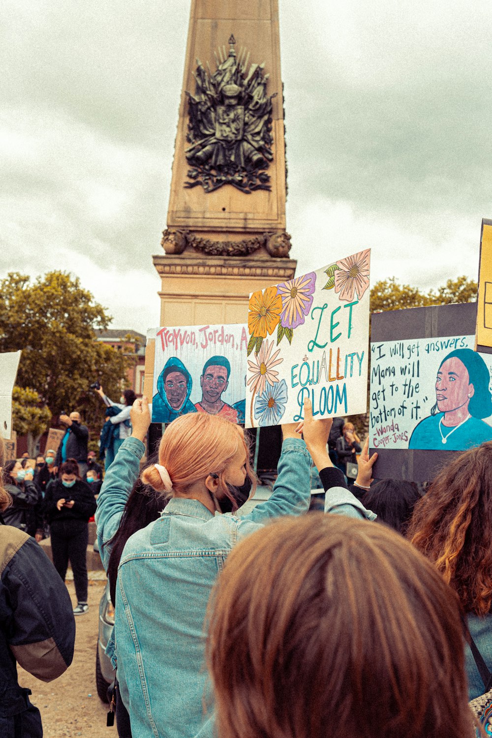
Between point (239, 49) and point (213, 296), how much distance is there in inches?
132

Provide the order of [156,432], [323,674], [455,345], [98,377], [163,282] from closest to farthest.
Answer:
[323,674] → [455,345] → [156,432] → [163,282] → [98,377]

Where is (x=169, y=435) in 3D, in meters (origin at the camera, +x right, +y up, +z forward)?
(-0.20, -0.17, 1.80)

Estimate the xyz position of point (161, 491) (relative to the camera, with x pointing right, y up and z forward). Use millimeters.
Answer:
(-253, -366, 2037)

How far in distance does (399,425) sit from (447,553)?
1706mm

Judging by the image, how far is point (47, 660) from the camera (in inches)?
82.3

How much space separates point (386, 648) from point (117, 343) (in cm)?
6920

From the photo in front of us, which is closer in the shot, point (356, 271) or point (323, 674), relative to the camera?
point (323, 674)

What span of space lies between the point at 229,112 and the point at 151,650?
8.39m

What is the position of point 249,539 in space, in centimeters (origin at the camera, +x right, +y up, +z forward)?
(0, -21, 84)

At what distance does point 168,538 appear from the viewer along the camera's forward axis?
5.31ft

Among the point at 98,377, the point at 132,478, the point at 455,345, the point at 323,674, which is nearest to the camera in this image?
the point at 323,674

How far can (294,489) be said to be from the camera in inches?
84.1

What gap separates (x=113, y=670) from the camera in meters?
2.89

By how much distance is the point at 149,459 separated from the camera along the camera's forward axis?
2.48 meters

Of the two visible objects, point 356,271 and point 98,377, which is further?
point 98,377

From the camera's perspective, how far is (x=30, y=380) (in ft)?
112

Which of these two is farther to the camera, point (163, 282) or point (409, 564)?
point (163, 282)

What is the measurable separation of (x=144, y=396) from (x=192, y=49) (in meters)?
6.85

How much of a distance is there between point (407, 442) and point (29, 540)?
1833 millimetres

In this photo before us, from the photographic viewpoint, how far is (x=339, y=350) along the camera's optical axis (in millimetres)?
2939

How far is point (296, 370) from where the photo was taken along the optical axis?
3.17 m

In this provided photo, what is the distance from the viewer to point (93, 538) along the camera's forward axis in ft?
31.0
